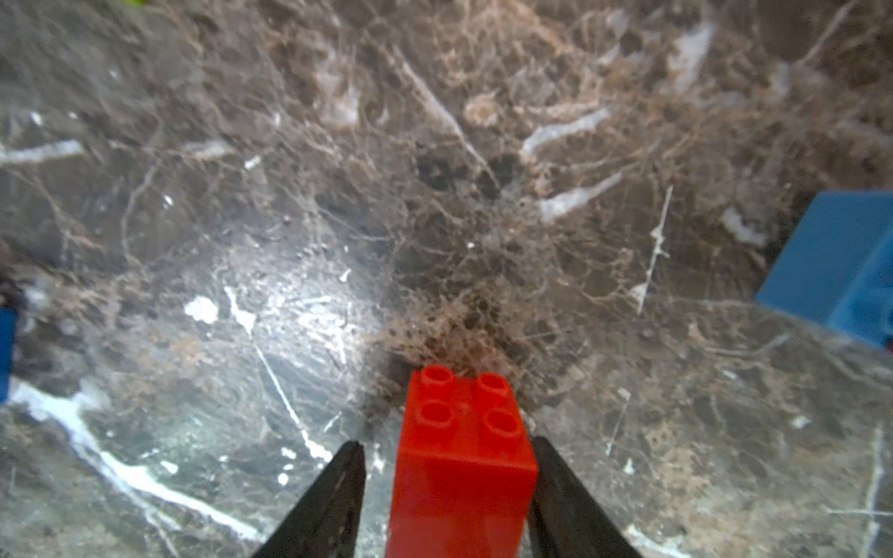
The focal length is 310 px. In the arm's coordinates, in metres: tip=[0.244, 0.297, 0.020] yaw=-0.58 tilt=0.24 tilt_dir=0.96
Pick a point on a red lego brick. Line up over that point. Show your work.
Red lego brick: pixel (464, 449)
Where the gripper would land: (447, 455)
Gap right in the picture ≈ 0.004 m
Gap up in the picture ≈ 0.018 m
Picture right, in the arm's axes = (cos(yaw), sin(yaw)) = (cos(-0.58), sin(-0.58)) = (0.836, -0.548)
Picture up, in the arm's axes = (-sin(yaw), cos(yaw)) = (0.548, 0.836)
Move = gap right * picture right + gap up * picture up = 0.004 * (0.836, -0.548) + 0.018 * (0.548, 0.836) = (0.013, 0.013) m
New position = tip + move = (0.244, 0.297) + (0.013, 0.013) = (0.257, 0.310) m
Length of the move = sqrt(0.013^2 + 0.013^2) = 0.018 m
Already lined up (within 0.02 m)? 0.018 < 0.02, so yes
